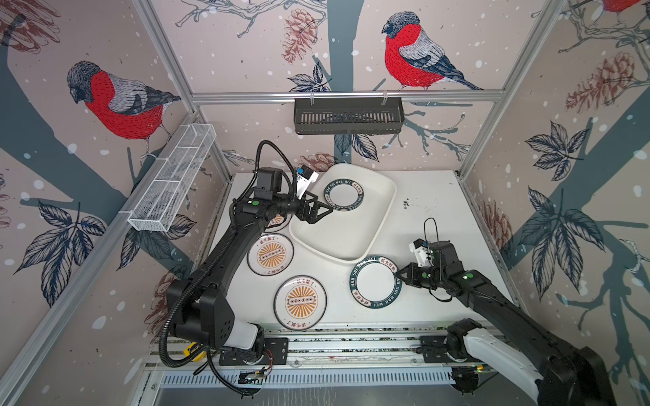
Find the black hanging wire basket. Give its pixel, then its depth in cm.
(326, 118), 107.0 cm
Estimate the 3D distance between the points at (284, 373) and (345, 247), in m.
0.45
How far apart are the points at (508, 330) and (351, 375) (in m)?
0.45
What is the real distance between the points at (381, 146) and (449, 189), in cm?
38.9
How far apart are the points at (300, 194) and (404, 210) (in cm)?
58.4
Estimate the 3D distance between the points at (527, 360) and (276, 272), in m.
0.73
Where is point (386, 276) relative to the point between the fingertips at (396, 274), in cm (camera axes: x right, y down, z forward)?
-3.0, 0.8, 0.8
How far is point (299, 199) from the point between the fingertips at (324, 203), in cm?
10.4
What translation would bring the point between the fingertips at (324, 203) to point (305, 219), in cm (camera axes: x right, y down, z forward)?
-5.3, 4.2, -8.0
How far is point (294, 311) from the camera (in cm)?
82.2
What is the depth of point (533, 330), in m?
0.47
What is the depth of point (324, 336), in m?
0.78
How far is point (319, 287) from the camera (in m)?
0.86
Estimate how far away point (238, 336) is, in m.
0.57
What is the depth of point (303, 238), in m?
1.01
